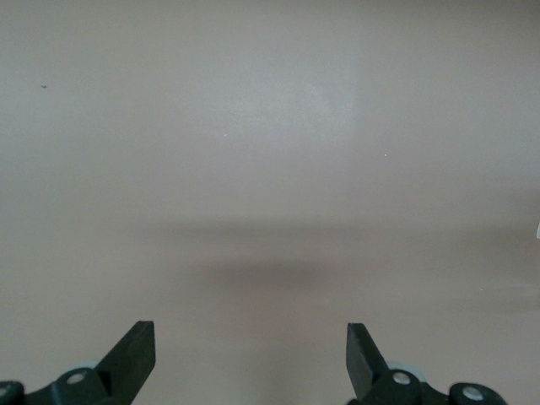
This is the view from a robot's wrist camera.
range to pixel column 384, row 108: 54.9 centimetres
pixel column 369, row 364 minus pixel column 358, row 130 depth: -43.9 centimetres
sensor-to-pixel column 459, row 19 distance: 52.8 centimetres
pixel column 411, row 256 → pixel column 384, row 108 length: 26.4 centimetres
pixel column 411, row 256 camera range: 58.6 centimetres
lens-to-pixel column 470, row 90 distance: 54.4 centimetres
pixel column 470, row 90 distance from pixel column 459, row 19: 11.4 centimetres
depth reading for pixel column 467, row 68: 53.9 centimetres
